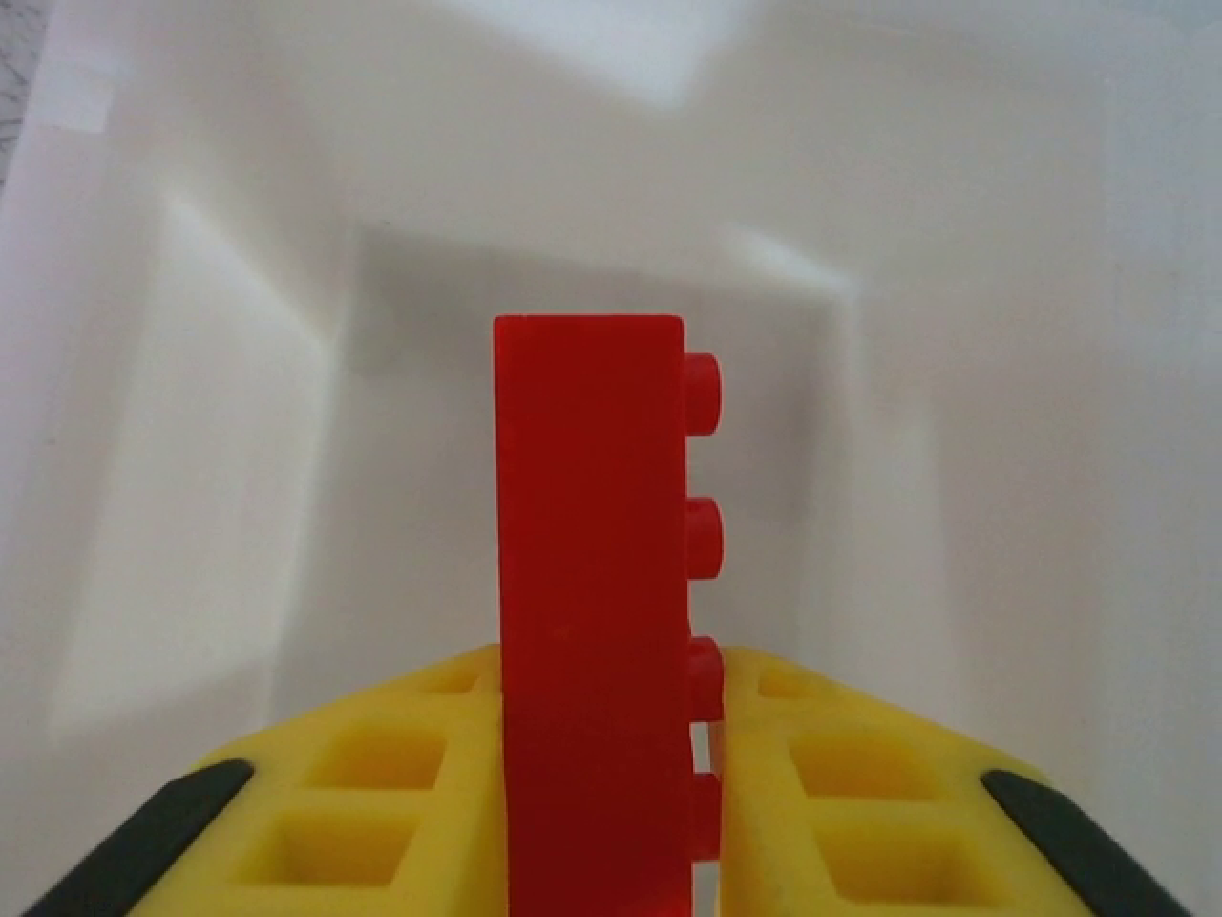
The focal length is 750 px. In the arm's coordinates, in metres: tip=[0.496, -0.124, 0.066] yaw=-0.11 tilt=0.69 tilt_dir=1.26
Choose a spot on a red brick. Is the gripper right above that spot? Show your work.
Red brick: at (590, 575)
Going straight down, the gripper lands at: (615, 688)
Gap right in the image ~ -0.006 m
Gap up in the image ~ 0.013 m
Image right, in the arm's axes = (cos(yaw), sin(yaw)) = (cos(-0.11), sin(-0.11)) = (0.994, -0.110)
Image up, in the arm's axes = (-sin(yaw), cos(yaw)) = (0.110, 0.994)
Move = gap right * image right + gap up * image up = -0.006 * (0.994, -0.110) + 0.013 * (0.110, 0.994) = (-0.005, 0.014) m
Goal = tip + move = (0.496, -0.124) + (-0.005, 0.014) = (0.491, -0.110) m
Length of the move = sqrt((-0.005)**2 + 0.014**2) = 0.015 m
Lined up (within 0.02 m)? 0.015 < 0.02, so yes
